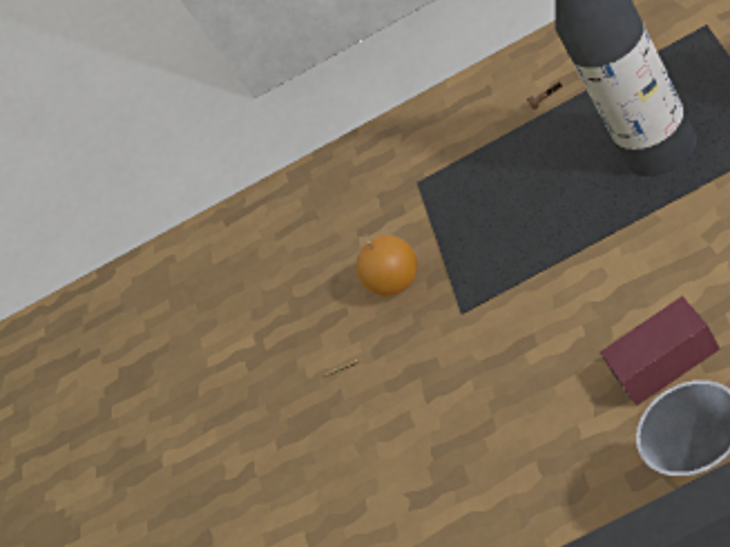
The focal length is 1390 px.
Input: Camera distance of the spot at pixel [670, 12]? Report lengths in inches.
Output: Approx. 60.0 in
Input: Estimate how far the cup seen at [693, 432] lies from the spot at pixel [697, 400] in the physical scene. Report lengths in inches.
Output: Approx. 1.3 in
Input: Between the cup seen at [693, 432] and the spot at pixel [592, 90], how much farther out is the latter? Report lengths in inches.
Output: Approx. 8.4 in
Input: how far is it the spot at pixel [592, 90] to the block seen at [659, 351]
Report lengths in inches.
Output: Approx. 11.0 in
Input: Roughly how far is the spot at pixel [670, 12] from the spot at pixel [728, 159] in the actual scene? Report lengths in inches.
Output: Approx. 10.7 in
Input: The spot at pixel [652, 336] is it farther from camera than the spot at pixel [563, 213]? Yes or no?
Output: No
Input: the spot at pixel [728, 159] or the spot at pixel [688, 429] nearer to camera
Output: The spot at pixel [688, 429]
